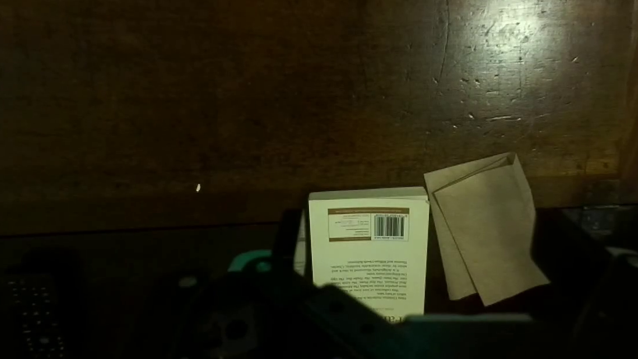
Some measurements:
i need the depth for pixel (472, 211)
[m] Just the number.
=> 0.477
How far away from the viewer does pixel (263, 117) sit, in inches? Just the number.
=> 17.6
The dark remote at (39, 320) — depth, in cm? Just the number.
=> 49.3
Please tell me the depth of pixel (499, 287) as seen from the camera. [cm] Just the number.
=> 51.0
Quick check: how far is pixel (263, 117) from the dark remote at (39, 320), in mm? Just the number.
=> 338
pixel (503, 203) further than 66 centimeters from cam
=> no
